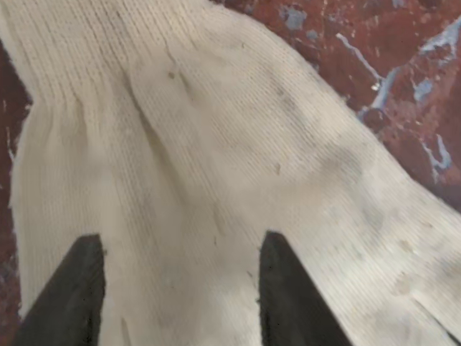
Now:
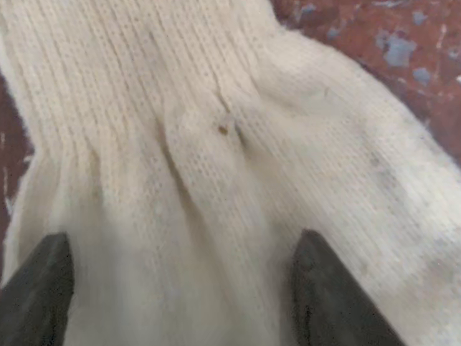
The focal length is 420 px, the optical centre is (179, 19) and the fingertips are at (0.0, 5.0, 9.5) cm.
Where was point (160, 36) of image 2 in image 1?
[124, 13]
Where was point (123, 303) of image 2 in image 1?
[105, 203]
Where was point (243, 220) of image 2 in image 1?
[187, 136]
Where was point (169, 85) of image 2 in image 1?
[131, 47]
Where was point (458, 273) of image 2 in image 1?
[340, 164]
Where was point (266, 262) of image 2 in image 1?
[206, 165]
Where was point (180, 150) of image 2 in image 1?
[141, 91]
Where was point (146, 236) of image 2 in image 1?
[119, 152]
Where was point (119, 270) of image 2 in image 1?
[102, 179]
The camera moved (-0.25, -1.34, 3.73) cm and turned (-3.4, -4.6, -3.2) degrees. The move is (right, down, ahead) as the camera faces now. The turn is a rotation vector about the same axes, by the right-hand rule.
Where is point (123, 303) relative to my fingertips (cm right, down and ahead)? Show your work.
Same point in image 1: (105, 203)
Lens distortion: small
Corrected for the turn = (105, 203) rotated by (3.4, 4.6, 3.2) degrees = (132, 169)
Shift in y = 169 − 303 = -134 px
Pixels from centre = 169 − 19 = 150 px
Depth = (focal length × move down − pixels from centre × move ahead) / shift = (420 × (-1.34) − 150 × 3.73) / (-134) = (-562.8 − 559.5) / (-134) = -1122.3 / (-134) = 8.4 cm
Right of the camera ≈ -1.1 cm
Down from the camera ≈ 5.3 cm
Offset = (right, down, depth) − fingertips = (-1.1, 5.3, 8.4) − (0.0, 5.0, 9.5) = (-1.1, 0.3, -1.1) cm
If I closed now, would that point be between the fingertips? yes
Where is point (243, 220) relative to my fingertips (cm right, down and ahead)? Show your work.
Same point in image 1: (187, 136)
Lens distortion: small
Corrected for the turn = (187, 136) rotated by (3.4, 4.6, 3.2) degrees = (215, 111)
Shift in y = 111 − 220 = -109 px
Pixels from centre = 111 − 19 = 92 px
Depth = (focal length × move down − pixels from centre × move ahead) / shift = (420 × (-1.34) − 92 × 3.73) / (-109) = (-562.8 − 343.16) / (-109) = -905.96 / (-109) = 8.3 cm
Right of the camera ≈ 1.3 cm
Down from the camera ≈ 3.7 cm
Offset = (right, down, depth) − fingertips = (1.3, 3.7, 8.3) − (0.0, 5.0, 9.5) = (1.3, -1.3, -1.2) cm
If I closed now, would that point be between the fingertips? maybe
